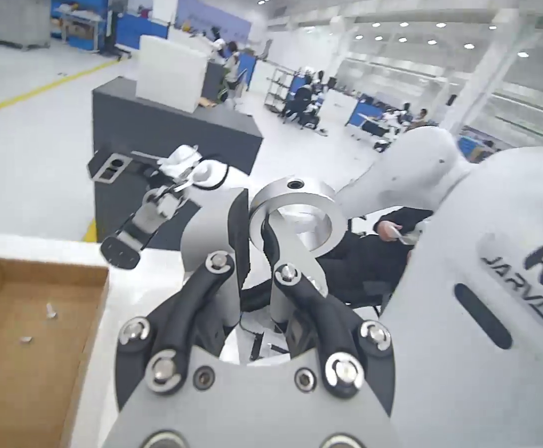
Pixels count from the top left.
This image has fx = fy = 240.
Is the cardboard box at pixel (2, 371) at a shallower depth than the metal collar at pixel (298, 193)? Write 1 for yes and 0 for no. 0
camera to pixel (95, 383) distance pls 38.9 centimeters
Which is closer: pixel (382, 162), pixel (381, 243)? pixel (382, 162)
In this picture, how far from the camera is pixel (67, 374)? 37.8 centimeters
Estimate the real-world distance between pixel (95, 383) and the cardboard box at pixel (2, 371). 15.4 centimeters
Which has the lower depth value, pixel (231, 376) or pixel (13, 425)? pixel (231, 376)
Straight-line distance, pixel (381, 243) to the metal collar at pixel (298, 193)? 120.7 centimeters
